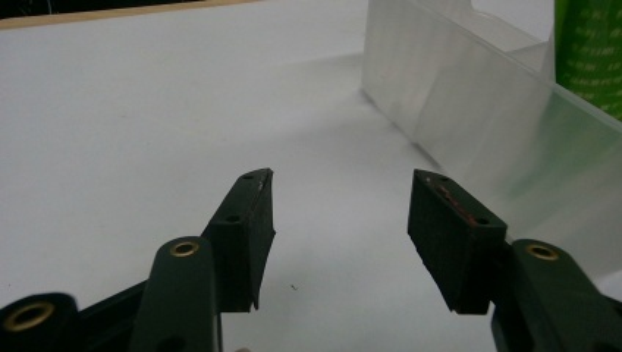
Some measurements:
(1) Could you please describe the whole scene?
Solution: A dark two-jawed gripper with brass-coloured fittings extends into view over a mostly bare white surface, and there is nothing held between its jaws. On the right stands a translucent plastic container with a bright green item inside it. A light brown edge borders the white surface at the upper left.
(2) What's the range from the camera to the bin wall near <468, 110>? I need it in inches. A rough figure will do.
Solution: 7 in
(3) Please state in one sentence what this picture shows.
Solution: The picture shows the two dark jaws of an open gripper above a white surface, with a translucent plastic container to the right.
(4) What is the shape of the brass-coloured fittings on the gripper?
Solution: Round and ring-like.
